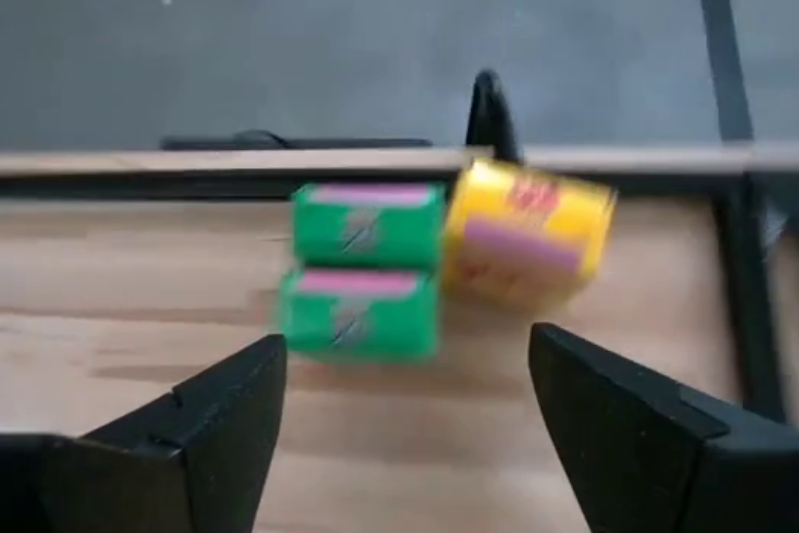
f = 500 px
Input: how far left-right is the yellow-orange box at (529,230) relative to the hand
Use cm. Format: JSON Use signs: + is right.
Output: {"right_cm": 6.7}
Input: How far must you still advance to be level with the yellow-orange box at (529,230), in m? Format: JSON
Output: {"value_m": 0.125}
